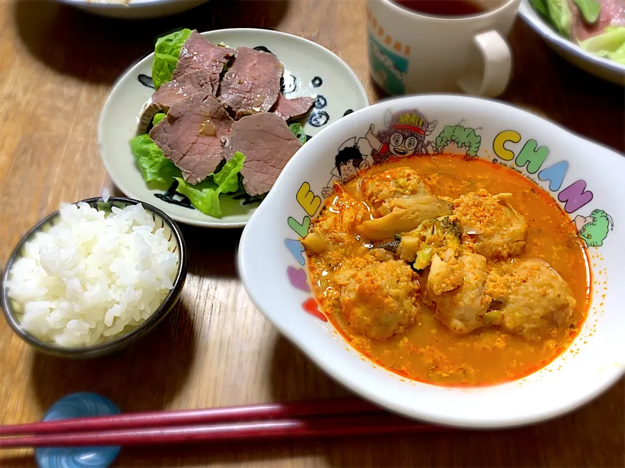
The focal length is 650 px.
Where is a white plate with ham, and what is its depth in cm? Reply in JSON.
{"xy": [219, 118], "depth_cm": 43.8}
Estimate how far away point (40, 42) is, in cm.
52.2
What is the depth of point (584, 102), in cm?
45.4
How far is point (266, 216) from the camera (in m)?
0.332
